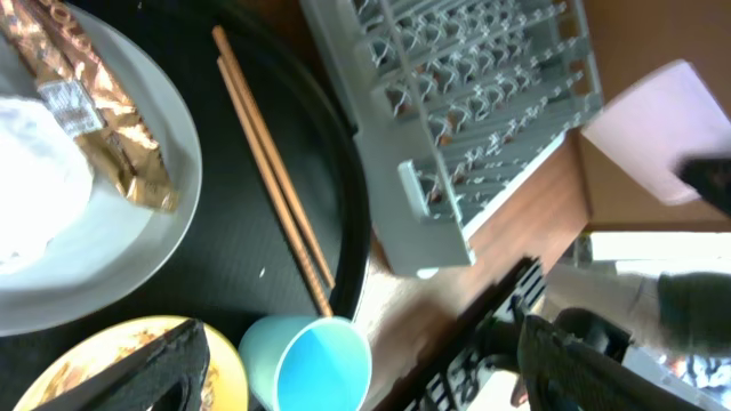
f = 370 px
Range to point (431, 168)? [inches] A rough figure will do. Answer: 13
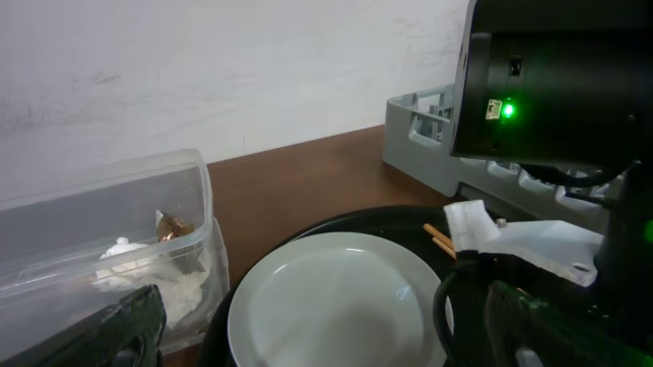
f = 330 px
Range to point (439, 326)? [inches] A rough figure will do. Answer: 10
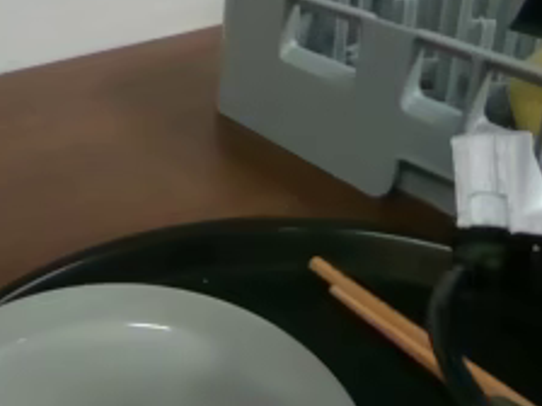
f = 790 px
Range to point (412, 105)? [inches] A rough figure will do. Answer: 18
